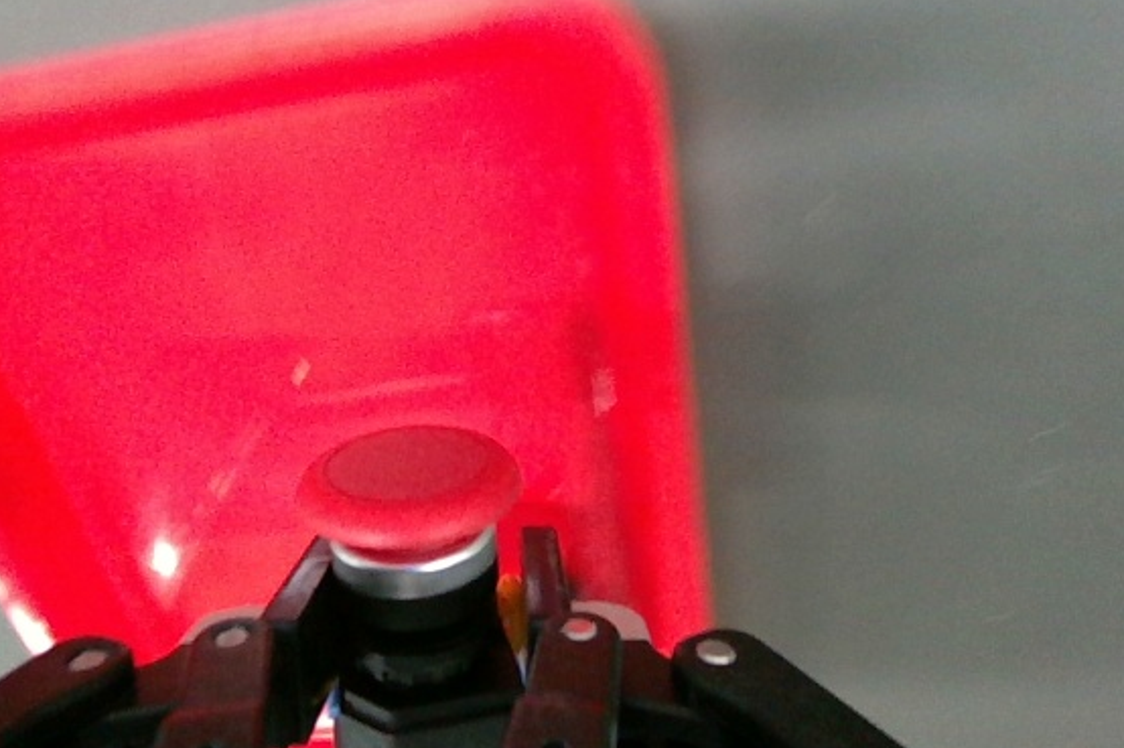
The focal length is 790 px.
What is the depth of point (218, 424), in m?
0.29
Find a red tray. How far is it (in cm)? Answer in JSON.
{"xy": [138, 274], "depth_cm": 26.5}
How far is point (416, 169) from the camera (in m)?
0.24
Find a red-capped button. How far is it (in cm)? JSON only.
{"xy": [400, 491], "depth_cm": 13.6}
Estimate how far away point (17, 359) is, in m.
0.28
